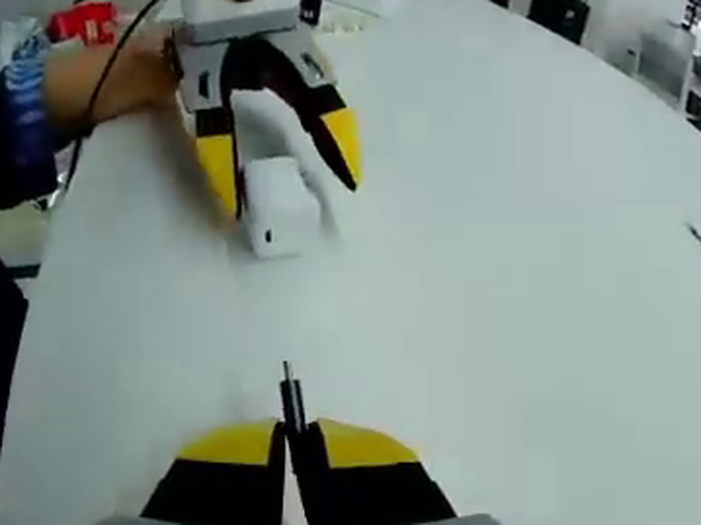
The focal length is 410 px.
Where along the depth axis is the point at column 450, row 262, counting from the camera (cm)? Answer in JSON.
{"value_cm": 24.4}

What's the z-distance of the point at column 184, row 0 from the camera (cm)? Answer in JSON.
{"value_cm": 20.4}

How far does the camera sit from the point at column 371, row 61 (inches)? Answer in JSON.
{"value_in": 19.5}

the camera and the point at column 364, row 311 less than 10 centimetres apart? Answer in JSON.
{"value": false}

